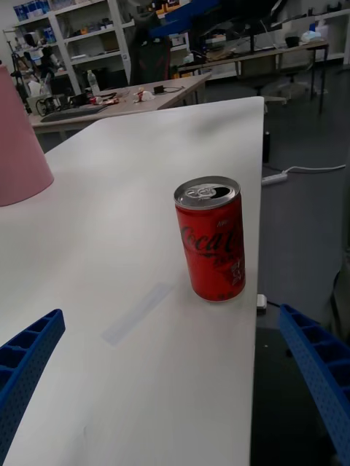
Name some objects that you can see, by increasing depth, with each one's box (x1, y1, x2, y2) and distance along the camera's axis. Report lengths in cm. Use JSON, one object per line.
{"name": "red coca-cola can", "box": [174, 176, 245, 301], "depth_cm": 20.7}
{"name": "clear tape strip", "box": [101, 283, 172, 347], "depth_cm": 26.0}
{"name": "white power strip", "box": [262, 173, 288, 186], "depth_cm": 221.3}
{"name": "clear plastic bottle", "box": [87, 70, 100, 96], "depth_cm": 235.7}
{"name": "black office chair", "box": [130, 9, 171, 85], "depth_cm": 289.2}
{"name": "black office chair", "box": [236, 55, 287, 105], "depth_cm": 361.2}
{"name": "black office chair", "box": [277, 50, 314, 100], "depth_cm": 378.5}
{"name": "metal storage shelf", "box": [171, 44, 187, 52], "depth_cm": 585.4}
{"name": "metal storage shelf", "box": [53, 0, 106, 15], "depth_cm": 588.2}
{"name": "metal storage shelf", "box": [122, 19, 135, 28], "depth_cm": 589.8}
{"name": "metal storage shelf", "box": [64, 27, 115, 44], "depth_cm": 603.0}
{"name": "metal storage shelf", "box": [12, 13, 48, 28], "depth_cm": 606.9}
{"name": "metal storage shelf", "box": [71, 51, 121, 66], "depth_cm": 618.8}

